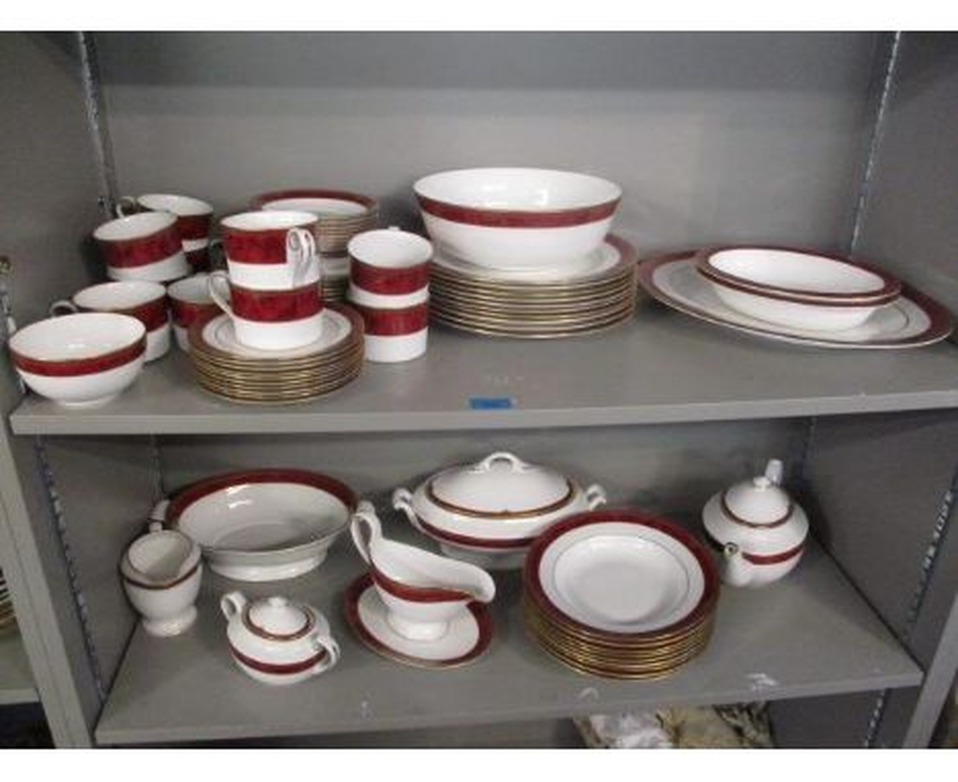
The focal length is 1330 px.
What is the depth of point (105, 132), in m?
1.68
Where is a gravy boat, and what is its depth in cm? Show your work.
Position in the image: (416, 580)
Opposite edges: (351, 531), (461, 611)
Apparent size = √((461 - 351)² + (611 - 531)²) = 136 px
True size ≈ 17.5 cm
Distance = focal length · true size / apparent size = 1330 · 17.5 / 136 = 171.1 cm
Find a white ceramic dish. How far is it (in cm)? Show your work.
Position in the image: (868, 334)
Opposite edges: (639, 281), (946, 334)
Apparent size = √((946 - 639)² + (334 - 281)²) = 312 px
True size ≈ 38.9 cm
Distance = focal length · true size / apparent size = 1330 · 38.9 / 312 = 165.8 cm
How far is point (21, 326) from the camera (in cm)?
148.4
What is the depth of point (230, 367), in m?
1.47
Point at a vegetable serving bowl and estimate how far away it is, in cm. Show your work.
Position in the image: (516, 215)
Opposite edges: (422, 213), (613, 215)
Apparent size = √((613 - 422)² + (215 - 213)²) = 191 px
True size ≈ 22.5 cm
Distance = focal length · true size / apparent size = 1330 · 22.5 / 191 = 156.7 cm
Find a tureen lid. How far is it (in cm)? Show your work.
Position in the image: (500, 488)
Opposite edges: (428, 488), (574, 490)
Apparent size = √((574 - 428)² + (490 - 488)²) = 146 px
True size ≈ 20.0 cm
Distance = focal length · true size / apparent size = 1330 · 20.0 / 146 = 182.2 cm
